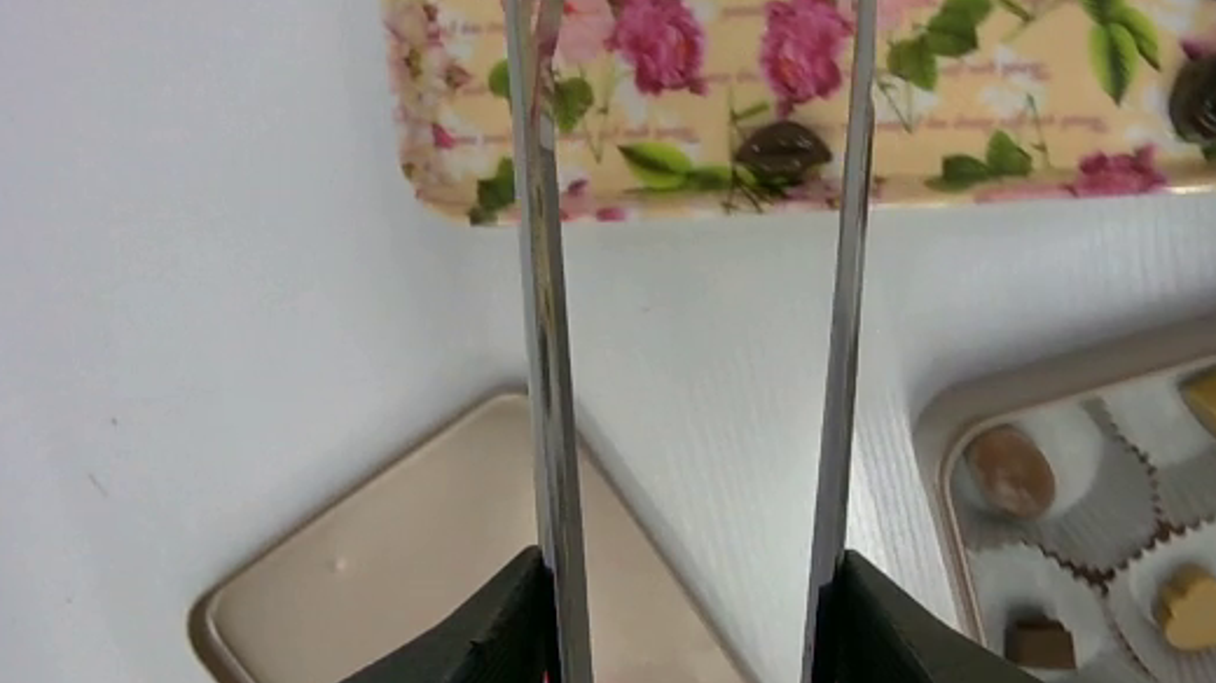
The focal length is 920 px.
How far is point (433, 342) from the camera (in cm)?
34.2
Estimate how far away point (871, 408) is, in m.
0.332
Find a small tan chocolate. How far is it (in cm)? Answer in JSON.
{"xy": [1013, 473], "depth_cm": 31.1}
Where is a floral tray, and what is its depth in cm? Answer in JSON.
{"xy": [1044, 22], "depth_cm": 29.4}
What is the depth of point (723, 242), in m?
0.323
